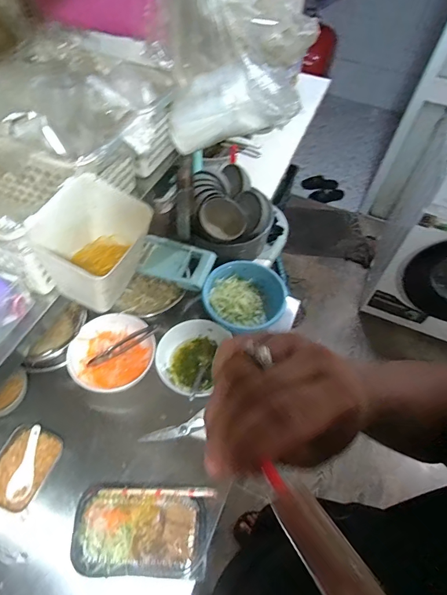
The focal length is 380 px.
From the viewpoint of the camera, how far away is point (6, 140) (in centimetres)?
47.8

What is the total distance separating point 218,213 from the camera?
0.940 metres

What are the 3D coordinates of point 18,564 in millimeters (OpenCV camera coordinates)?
(-343, 447, 625)

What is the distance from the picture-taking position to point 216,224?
3.098 feet

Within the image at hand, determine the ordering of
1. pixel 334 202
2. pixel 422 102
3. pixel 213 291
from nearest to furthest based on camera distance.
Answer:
pixel 213 291, pixel 422 102, pixel 334 202

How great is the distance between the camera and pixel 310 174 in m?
2.755

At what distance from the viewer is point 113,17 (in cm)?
56.3

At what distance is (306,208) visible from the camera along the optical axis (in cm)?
243.1

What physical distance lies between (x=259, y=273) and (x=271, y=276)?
0.103ft

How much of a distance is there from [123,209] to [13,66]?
33.0 cm

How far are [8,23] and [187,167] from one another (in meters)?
0.378

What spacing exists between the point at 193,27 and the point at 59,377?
69.3cm

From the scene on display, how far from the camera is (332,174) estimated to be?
272.7cm

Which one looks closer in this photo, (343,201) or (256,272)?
(256,272)

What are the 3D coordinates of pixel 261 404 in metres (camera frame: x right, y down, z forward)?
(0.019, 0.054, 0.191)

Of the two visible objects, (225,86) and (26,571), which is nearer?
(225,86)

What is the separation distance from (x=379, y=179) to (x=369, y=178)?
41.2cm

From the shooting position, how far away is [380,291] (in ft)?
5.794

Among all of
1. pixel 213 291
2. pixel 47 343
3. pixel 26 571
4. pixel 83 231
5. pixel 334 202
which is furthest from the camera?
pixel 334 202

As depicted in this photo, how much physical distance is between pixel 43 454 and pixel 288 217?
82.16 inches

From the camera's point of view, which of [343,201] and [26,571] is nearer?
[26,571]

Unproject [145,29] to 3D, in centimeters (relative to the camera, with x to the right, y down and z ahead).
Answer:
(-11.5, -39.5, 55.1)

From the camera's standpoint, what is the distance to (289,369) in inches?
8.32
